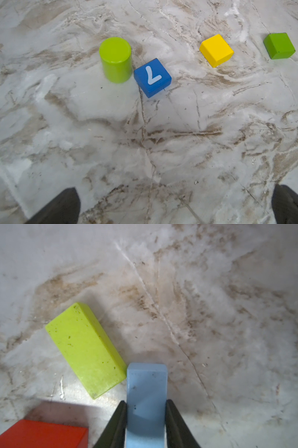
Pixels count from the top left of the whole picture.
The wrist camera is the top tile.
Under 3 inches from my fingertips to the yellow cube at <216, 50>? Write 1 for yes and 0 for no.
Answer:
0
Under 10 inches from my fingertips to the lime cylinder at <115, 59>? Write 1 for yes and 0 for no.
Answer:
1
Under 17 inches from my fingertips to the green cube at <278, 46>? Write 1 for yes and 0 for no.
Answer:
1
